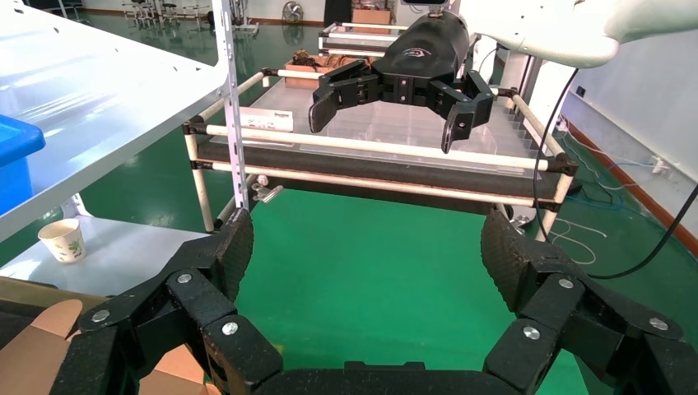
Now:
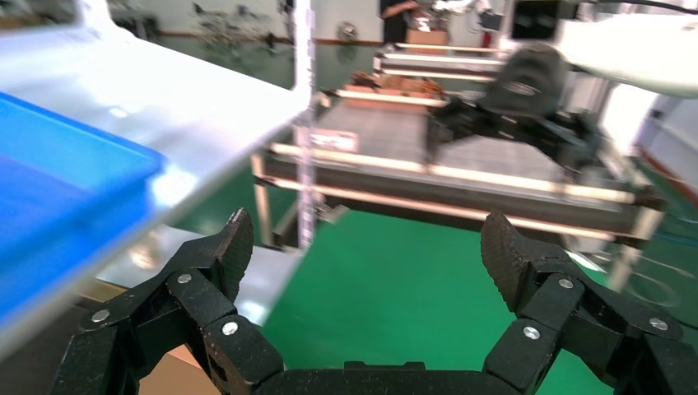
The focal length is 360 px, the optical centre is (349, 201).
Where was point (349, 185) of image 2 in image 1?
[288, 165]
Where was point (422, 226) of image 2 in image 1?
[357, 201]
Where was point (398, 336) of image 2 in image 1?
[329, 308]
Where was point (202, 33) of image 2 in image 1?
[133, 10]
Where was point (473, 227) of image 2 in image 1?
[410, 200]
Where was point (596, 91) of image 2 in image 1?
[526, 68]
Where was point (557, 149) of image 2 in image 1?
[447, 107]
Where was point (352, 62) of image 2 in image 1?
[300, 42]
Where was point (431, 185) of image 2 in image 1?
[369, 161]
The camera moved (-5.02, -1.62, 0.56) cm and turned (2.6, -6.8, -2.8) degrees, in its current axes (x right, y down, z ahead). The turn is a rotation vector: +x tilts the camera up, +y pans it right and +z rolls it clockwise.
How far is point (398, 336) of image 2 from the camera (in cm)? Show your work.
In image 1: (329, 308)
Lens distortion: small
Without the rotation = (329, 308) rotated by (-2.6, 6.8, 2.8) degrees = (366, 326)
Disparity in x = 366 - 398 = -32 px
Pixels from centre = 366 - 349 = 17 px
Depth = (focal length * move right - pixels from centre * move ahead) / disparity = (360 * (-5.02) - 17 * 0.56) / (-32) = (-1807.2 - 9.52) / (-32) = -1816.72 / (-32) = 56.8 cm
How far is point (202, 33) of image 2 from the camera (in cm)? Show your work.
In image 1: (133, 10)
Lens distortion: small
Without the rotation = (133, 10) rotated by (-2.6, 6.8, 2.8) degrees = (200, 32)
Disparity in x = 200 - 202 = -2 px, too small to triangulate
Depth: about 528.3 cm
